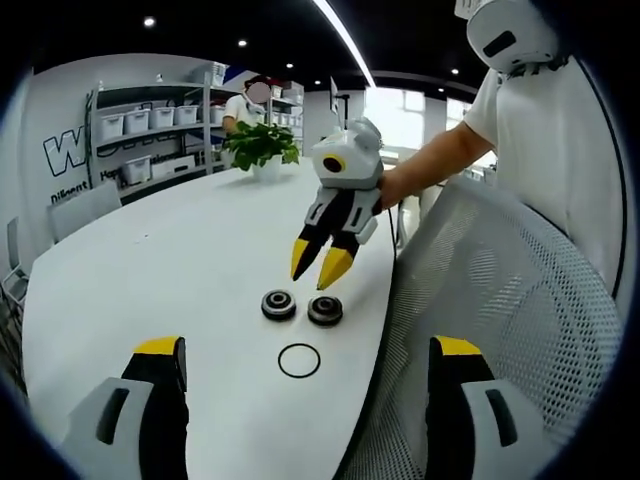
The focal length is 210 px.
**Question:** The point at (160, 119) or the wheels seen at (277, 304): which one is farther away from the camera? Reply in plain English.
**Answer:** That would be the point at (160, 119).

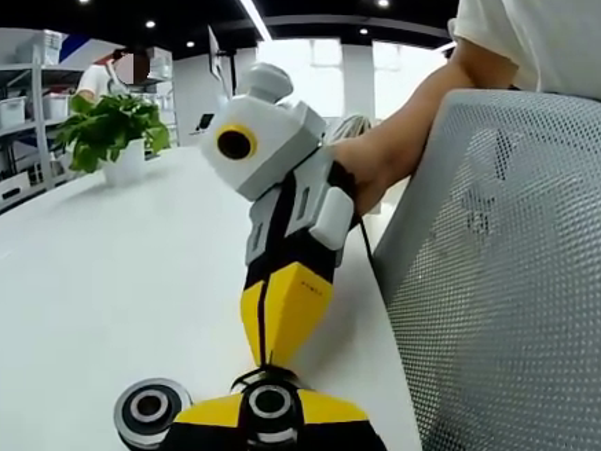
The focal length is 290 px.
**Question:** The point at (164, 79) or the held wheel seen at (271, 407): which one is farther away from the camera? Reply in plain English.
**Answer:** That would be the point at (164, 79).

